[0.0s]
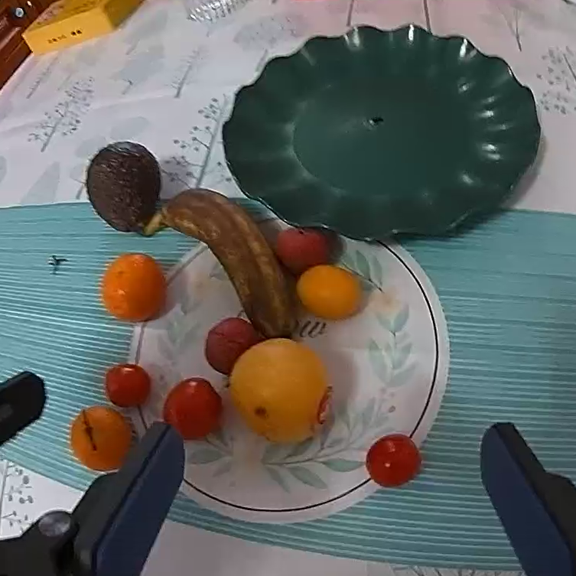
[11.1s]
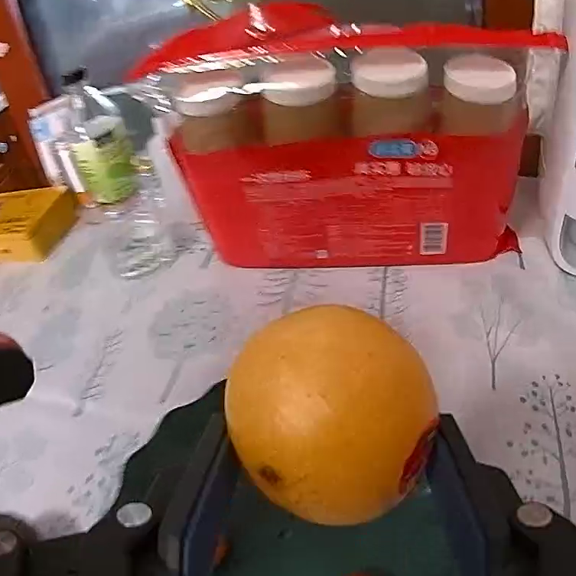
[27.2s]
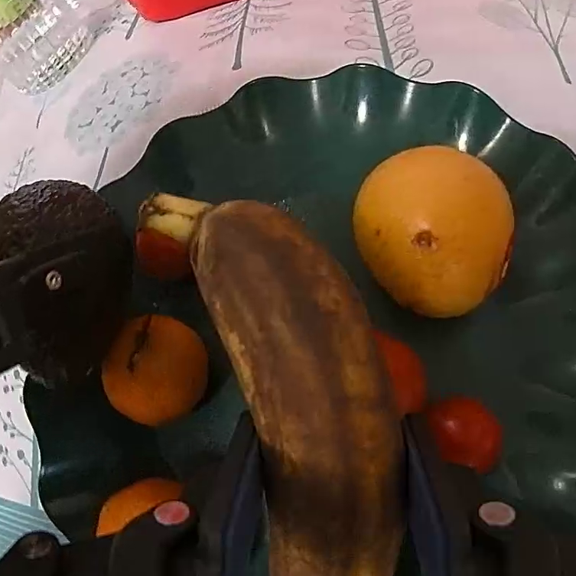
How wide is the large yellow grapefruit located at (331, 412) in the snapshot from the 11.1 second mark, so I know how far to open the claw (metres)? 0.048 metres.
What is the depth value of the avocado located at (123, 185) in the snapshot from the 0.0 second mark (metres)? 0.306 metres.
